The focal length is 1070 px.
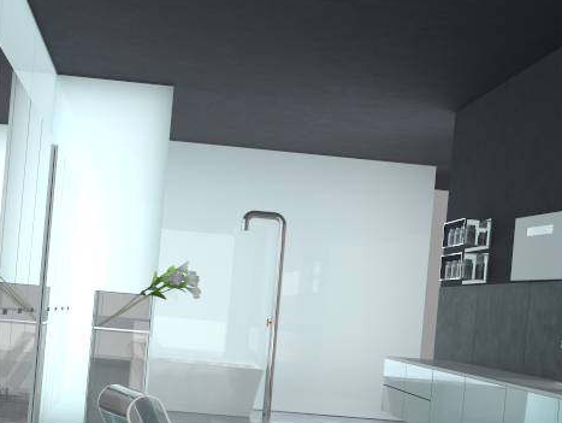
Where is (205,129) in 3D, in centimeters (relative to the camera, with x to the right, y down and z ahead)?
(-102, -109, 1441)

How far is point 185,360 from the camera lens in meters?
14.3

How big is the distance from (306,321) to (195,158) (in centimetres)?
285

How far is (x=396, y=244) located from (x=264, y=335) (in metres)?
2.36

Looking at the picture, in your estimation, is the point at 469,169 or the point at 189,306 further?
the point at 189,306

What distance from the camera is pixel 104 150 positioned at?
1154 centimetres

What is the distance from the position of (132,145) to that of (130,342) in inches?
88.5

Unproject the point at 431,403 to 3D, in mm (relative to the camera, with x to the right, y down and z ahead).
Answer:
(1265, 1609, 8941)

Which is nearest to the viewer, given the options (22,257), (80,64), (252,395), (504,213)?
(22,257)

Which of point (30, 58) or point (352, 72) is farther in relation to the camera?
point (352, 72)

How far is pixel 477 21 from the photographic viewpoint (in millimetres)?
8473

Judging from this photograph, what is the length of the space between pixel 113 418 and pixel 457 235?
5.18 meters

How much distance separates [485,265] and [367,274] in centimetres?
546

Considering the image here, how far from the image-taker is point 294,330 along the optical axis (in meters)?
15.5

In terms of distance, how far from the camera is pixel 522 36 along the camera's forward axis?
8.81 metres

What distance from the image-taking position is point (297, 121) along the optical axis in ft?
43.5

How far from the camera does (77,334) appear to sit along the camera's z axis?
1133 cm

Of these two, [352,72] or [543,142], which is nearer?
[543,142]

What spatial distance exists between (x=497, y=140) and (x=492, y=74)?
0.67 m

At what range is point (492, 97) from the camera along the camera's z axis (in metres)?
10.7

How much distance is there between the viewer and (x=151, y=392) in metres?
14.0

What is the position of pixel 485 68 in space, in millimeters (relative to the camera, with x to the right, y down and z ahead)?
(1843, -1282, 9921)

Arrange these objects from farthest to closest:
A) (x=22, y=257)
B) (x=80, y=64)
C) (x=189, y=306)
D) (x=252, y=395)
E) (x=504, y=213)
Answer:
1. (x=189, y=306)
2. (x=252, y=395)
3. (x=80, y=64)
4. (x=504, y=213)
5. (x=22, y=257)
